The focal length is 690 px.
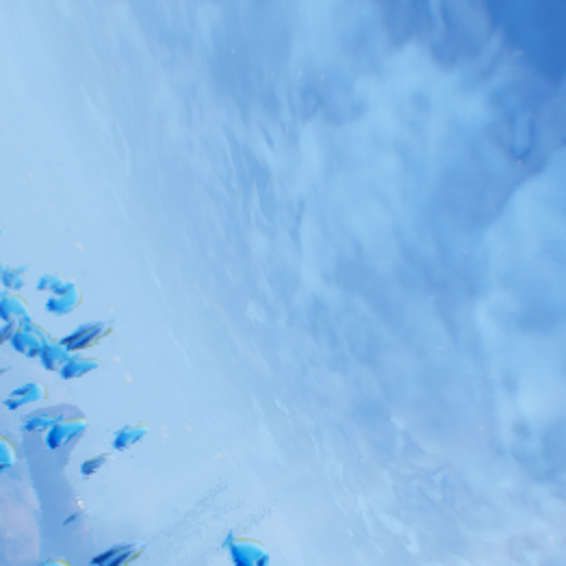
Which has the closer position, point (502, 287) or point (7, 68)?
point (502, 287)

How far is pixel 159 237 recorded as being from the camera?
44.0m

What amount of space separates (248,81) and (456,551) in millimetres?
17793

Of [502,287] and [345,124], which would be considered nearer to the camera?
[502,287]

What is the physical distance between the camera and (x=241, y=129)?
81.0 ft

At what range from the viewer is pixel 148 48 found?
96.2 feet

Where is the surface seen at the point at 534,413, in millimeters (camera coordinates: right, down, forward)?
(6081, 3224, 16487)

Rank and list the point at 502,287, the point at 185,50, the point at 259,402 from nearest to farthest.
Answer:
the point at 502,287 < the point at 185,50 < the point at 259,402

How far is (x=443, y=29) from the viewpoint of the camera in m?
14.1

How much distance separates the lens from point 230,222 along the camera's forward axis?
99.5 feet

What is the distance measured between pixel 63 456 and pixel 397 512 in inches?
613

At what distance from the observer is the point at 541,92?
12542 millimetres

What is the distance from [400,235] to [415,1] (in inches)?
226

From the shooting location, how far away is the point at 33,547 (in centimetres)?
1821

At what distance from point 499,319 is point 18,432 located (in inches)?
876

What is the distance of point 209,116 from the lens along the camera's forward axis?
26.8 meters

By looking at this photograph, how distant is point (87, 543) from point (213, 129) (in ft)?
50.4

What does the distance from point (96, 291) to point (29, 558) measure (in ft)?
157

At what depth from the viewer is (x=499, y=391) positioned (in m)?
17.5

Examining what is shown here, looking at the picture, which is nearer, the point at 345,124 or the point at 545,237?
the point at 545,237

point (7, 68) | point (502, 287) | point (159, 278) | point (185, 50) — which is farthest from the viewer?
point (7, 68)

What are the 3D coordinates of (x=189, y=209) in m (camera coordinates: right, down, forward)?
(-4.50, -3.16, 34.96)

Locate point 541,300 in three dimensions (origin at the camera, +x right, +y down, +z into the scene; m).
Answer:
(5.34, 0.48, 14.63)
